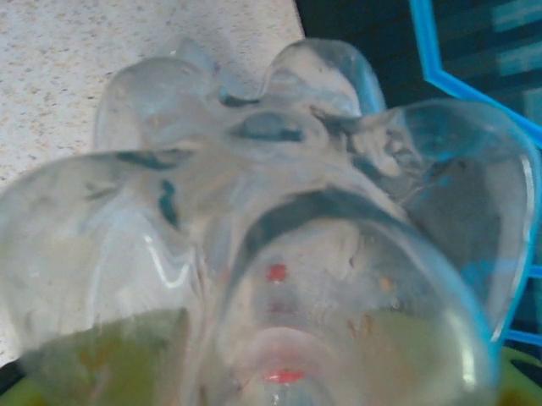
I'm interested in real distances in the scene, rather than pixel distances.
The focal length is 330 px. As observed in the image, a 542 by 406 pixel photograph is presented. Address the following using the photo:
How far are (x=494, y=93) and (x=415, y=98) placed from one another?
80 mm

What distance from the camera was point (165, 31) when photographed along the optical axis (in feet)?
0.971

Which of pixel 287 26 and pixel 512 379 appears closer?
pixel 512 379

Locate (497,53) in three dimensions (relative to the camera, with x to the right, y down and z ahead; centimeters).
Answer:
(22.9, -15.1, 32.9)

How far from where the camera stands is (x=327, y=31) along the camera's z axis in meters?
0.421

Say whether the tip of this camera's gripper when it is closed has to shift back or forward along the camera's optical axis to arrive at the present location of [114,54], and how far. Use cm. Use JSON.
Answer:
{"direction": "forward", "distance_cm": 17.0}

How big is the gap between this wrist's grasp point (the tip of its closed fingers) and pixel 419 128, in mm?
108

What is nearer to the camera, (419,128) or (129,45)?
(419,128)

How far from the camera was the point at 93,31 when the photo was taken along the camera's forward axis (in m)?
0.252

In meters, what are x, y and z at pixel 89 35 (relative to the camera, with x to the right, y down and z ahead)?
(-0.139, -0.128, 0.250)

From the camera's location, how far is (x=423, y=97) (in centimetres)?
39.0

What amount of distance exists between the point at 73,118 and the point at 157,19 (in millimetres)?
121

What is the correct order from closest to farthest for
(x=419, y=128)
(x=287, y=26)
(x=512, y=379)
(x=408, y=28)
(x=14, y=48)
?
(x=512, y=379), (x=419, y=128), (x=14, y=48), (x=408, y=28), (x=287, y=26)

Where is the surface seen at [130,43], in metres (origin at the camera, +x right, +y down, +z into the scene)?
(-0.117, -0.133, 0.273)

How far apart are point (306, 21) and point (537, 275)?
0.436 metres

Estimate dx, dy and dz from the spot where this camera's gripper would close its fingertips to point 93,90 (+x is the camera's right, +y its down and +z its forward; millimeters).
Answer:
(-138, -121, 159)

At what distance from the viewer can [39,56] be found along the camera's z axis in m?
0.227

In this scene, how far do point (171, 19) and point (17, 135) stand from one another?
16.8 centimetres

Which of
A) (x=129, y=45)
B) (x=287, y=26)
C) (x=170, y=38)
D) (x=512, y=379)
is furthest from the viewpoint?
(x=287, y=26)

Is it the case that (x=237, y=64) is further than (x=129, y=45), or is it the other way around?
(x=237, y=64)

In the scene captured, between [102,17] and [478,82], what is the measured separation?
368 millimetres

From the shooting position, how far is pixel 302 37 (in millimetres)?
438

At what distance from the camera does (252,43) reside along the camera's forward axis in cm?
37.3

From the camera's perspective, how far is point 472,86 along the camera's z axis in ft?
1.166

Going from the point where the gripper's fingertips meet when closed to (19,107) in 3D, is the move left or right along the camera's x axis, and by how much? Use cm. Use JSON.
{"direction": "left", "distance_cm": 17.0}

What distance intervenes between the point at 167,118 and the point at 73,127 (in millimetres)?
145

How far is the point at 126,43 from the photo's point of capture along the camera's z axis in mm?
270
